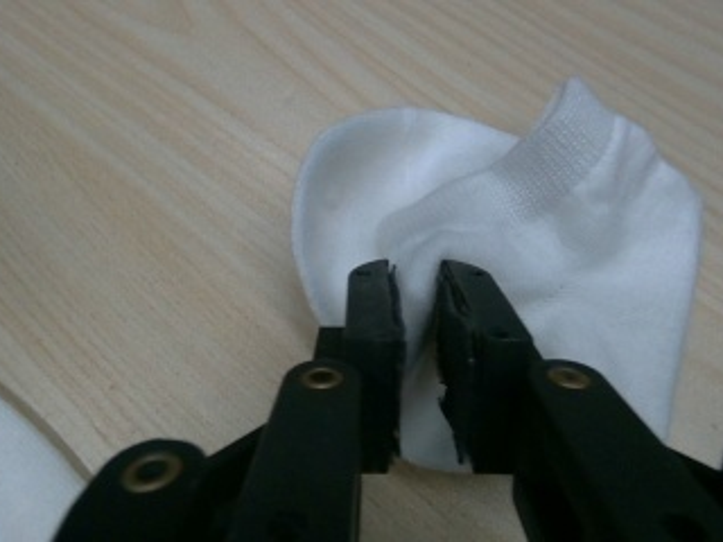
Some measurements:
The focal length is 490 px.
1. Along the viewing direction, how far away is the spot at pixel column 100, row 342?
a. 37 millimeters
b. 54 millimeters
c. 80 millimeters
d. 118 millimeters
d.
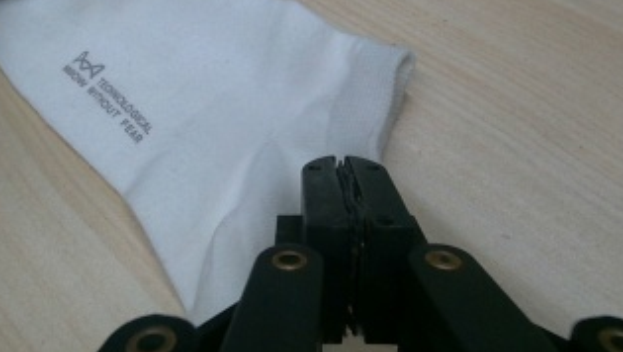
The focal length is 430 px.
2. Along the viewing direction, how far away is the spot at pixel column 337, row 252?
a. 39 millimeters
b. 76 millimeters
b.
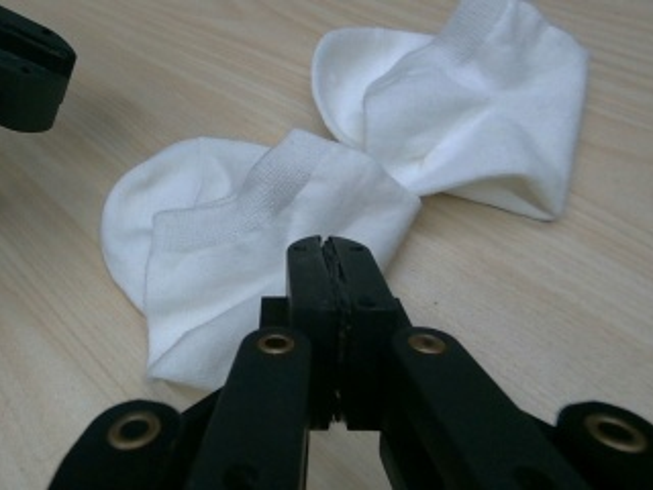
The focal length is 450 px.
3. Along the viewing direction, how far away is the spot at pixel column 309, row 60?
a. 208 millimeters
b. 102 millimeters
a.
